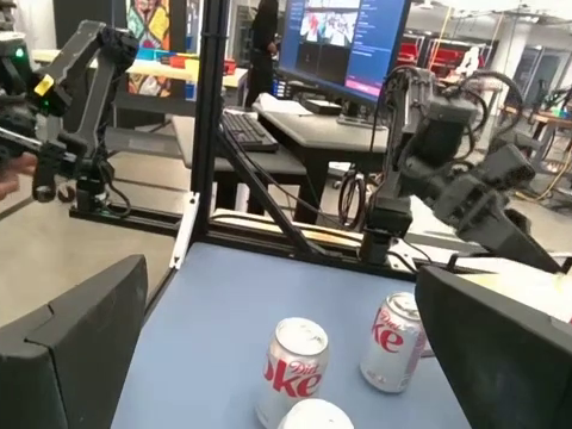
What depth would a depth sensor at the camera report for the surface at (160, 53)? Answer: 258.4 cm
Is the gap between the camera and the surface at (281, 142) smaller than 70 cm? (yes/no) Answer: No
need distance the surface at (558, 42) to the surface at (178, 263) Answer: 555.2 cm
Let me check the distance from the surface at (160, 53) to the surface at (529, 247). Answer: 269.0 cm
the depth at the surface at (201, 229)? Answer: 77.5 cm
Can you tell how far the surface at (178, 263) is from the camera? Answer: 68.6 cm
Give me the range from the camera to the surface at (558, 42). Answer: 464.9 cm
